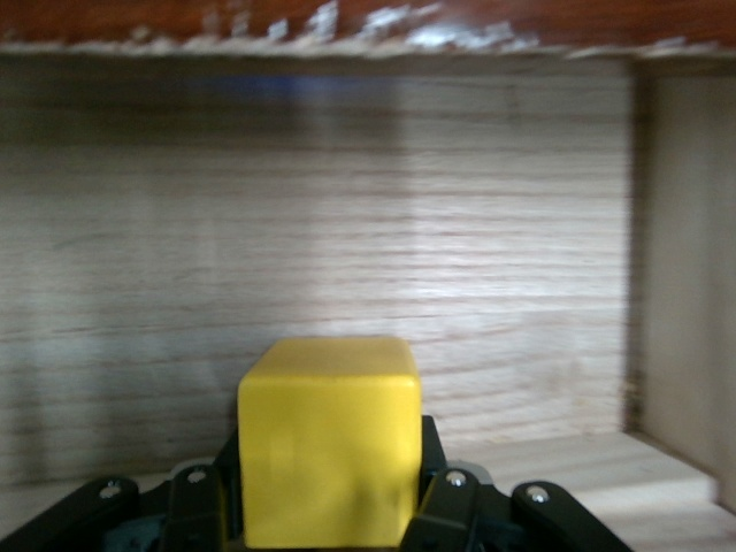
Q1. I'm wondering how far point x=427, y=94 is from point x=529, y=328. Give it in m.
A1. About 0.101 metres.

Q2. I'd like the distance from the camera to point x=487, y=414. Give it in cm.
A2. Point x=487, y=414 sits about 18.0 centimetres away.

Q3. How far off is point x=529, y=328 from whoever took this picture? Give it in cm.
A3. About 18.1 centimetres.

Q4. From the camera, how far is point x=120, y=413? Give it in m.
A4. I'd say 0.162 metres.

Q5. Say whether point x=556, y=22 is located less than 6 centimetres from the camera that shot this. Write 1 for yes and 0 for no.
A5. 0

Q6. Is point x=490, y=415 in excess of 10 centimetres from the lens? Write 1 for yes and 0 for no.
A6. 1

